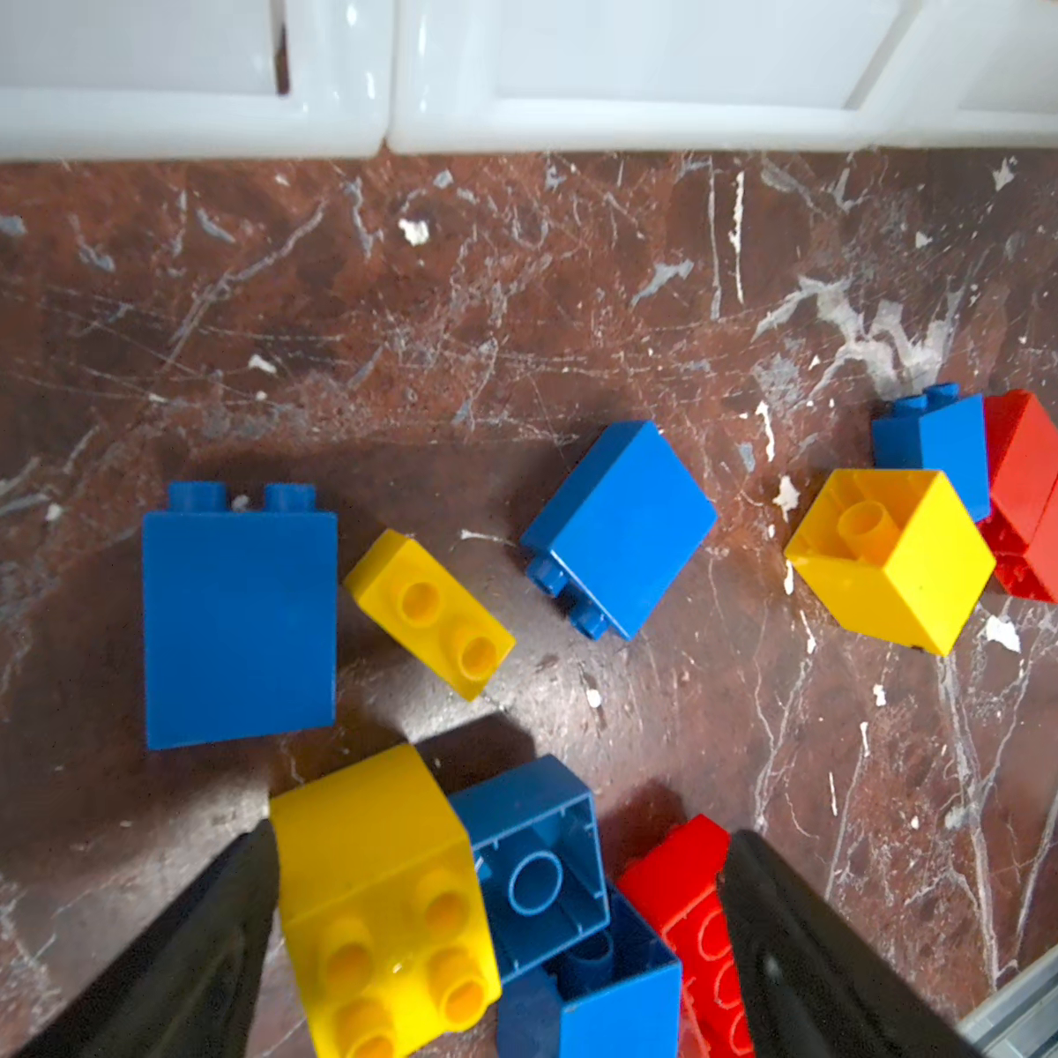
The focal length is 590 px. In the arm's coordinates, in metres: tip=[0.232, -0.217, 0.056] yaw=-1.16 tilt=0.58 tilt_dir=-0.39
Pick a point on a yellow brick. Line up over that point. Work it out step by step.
Yellow brick: at (380, 897)
Spot straight below the gripper: (468, 822)
Offset right in the image ~ -0.018 m
Offset up in the image ~ -0.005 m
Image right, in the arm's axes = (cos(yaw), sin(yaw)) = (cos(-1.16), sin(-1.16)) = (0.399, -0.917)
Image up, in the arm's axes = (-sin(yaw), cos(yaw)) = (0.917, 0.399)
Move = offset right * image right + offset up * image up = -0.018 * (0.399, -0.917) + (-0.005) * (0.917, 0.399) = (-0.012, 0.015) m
Target = tip + move = (0.232, -0.217) + (-0.012, 0.015) = (0.220, -0.202) m
Distance to move = sqrt((-0.012)**2 + 0.015**2) = 0.019 m
Lined up before moving (within 0.02 m)? 0.019 < 0.02, so yes
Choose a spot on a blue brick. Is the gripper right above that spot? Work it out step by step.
Blue brick: at (527, 813)
Spot straight below the gripper: (468, 822)
Offset right in the image ~ 0.018 m
Offset up in the image ~ -0.009 m
Image right, in the arm's axes = (cos(yaw), sin(yaw)) = (cos(-1.16), sin(-1.16)) = (0.399, -0.917)
Image up, in the arm's axes = (-sin(yaw), cos(yaw)) = (0.917, 0.399)
Move = offset right * image right + offset up * image up = 0.018 * (0.399, -0.917) + (-0.009) * (0.917, 0.399) = (-0.001, -0.020) m
Target = tip + move = (0.232, -0.217) + (-0.001, -0.020) = (0.231, -0.237) m
Distance to move = sqrt((-0.001)**2 + (-0.020)**2) = 0.02002 m
Lined up (within 0.02 m)? 0.02002 >= 0.02, so no
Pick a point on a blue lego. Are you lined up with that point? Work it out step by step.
Blue lego: at (239, 570)
Spot straight below the gripper: (468, 822)
Offset right in the image ~ -0.036 m
Offset up in the image ~ 0.043 m
Image right, in the arm's axes = (cos(yaw), sin(yaw)) = (cos(-1.16), sin(-1.16)) = (0.399, -0.917)
Image up, in the arm's axes = (-sin(yaw), cos(yaw)) = (0.917, 0.399)
Move = offset right * image right + offset up * image up = -0.036 * (0.399, -0.917) + 0.043 * (0.917, 0.399) = (0.025, 0.050) m
Target = tip + move = (0.232, -0.217) + (0.025, 0.050) = (0.257, -0.167) m
Distance to move = sqrt(0.025**2 + 0.050**2) = 0.056 m
Lined up (within 0.02 m)? 0.056 >= 0.02, so no
